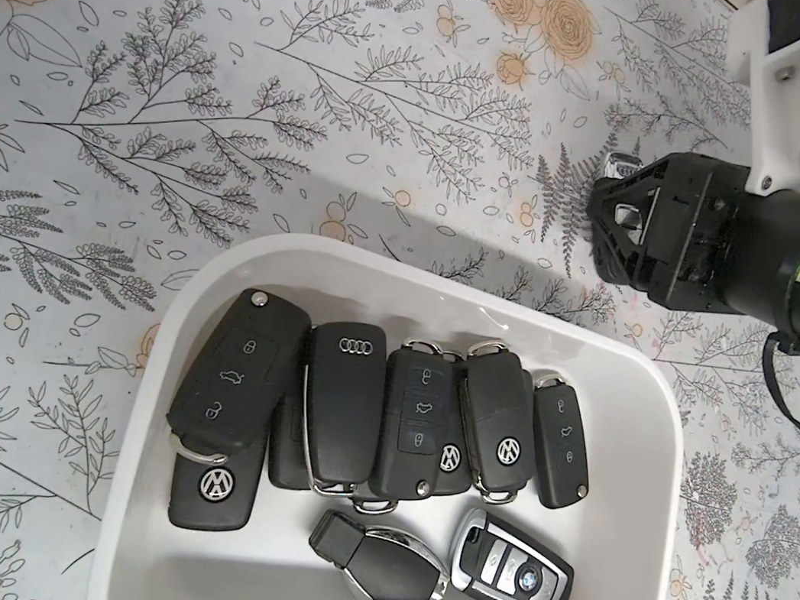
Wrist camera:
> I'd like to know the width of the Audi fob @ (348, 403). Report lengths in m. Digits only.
0.03
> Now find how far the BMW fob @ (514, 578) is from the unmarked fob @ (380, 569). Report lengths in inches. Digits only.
3
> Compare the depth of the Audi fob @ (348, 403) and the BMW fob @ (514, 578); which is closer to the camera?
Audi fob
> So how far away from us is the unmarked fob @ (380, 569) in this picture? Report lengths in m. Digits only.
0.25
